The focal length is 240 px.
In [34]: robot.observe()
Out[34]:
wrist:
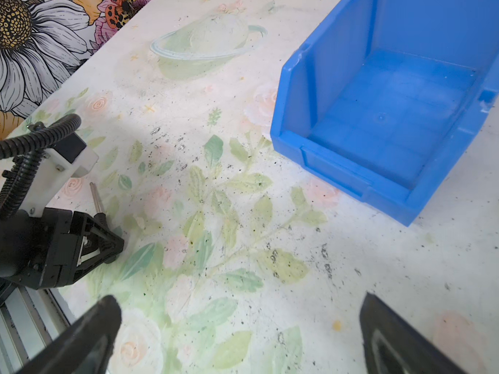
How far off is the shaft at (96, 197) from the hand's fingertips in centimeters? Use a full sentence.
The distance separating the shaft at (96, 197) from the fingertips is 35.8 cm.

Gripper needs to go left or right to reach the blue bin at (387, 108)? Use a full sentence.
To bring the tool in line with the blue bin at (387, 108), nudge it right.

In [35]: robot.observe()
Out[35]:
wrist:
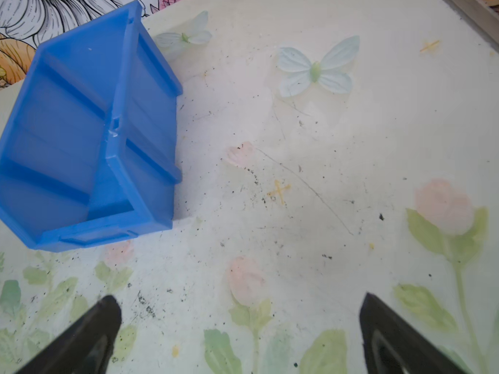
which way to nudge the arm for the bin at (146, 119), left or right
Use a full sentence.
For alignment with the bin at (146, 119), the direction of travel is left.

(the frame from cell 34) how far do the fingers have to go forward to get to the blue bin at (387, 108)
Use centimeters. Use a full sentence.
The fingertips would come level with the blue bin at (387, 108) after a forward move of 24.0 cm.

